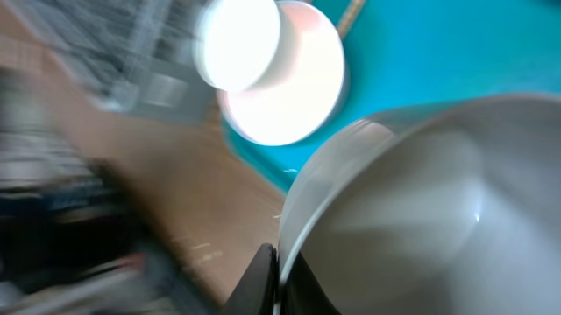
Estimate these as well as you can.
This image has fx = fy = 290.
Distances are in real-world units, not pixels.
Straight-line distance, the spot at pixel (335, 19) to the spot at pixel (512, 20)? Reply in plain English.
From the spot at pixel (335, 19) to the spot at pixel (512, 20) it is 13.3 centimeters.

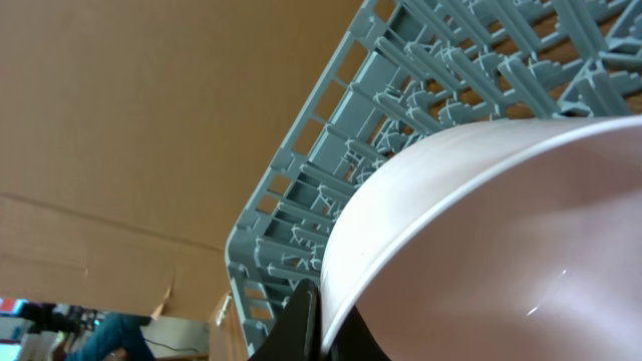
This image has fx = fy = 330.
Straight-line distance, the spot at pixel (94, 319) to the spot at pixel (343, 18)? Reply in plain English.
From the spot at pixel (94, 319) to the spot at pixel (343, 18) it is 202.6 centimeters.

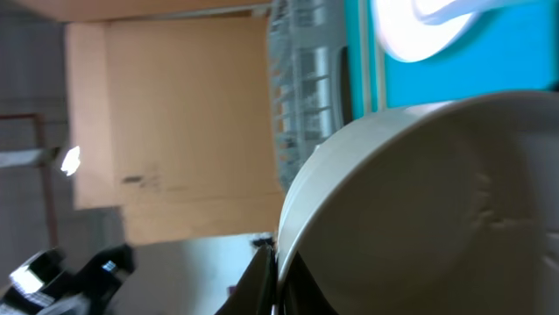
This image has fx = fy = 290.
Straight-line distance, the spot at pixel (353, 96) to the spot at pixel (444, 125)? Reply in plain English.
From the spot at pixel (353, 96) to the spot at pixel (444, 125) it is 37.0 centimeters.

